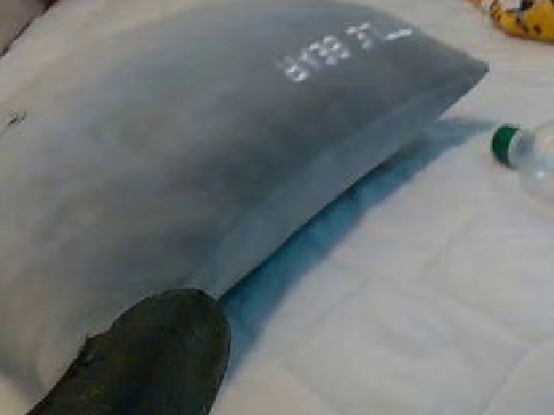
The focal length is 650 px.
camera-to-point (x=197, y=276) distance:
371 mm
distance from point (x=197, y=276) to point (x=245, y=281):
97 mm
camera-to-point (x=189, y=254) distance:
365 mm
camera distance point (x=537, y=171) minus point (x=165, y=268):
118 mm
